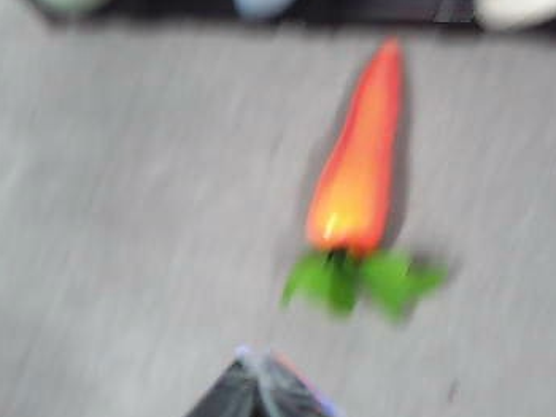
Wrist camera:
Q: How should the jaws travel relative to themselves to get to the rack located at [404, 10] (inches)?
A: 3.5 inches right / 1.7 inches up / 13.1 inches forward
